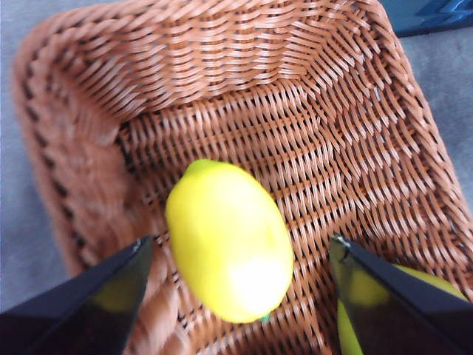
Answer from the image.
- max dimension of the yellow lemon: 8.0 cm
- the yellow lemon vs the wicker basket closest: The yellow lemon
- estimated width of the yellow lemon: 5.6 cm
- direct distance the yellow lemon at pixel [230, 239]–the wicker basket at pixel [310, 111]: 12.5 cm
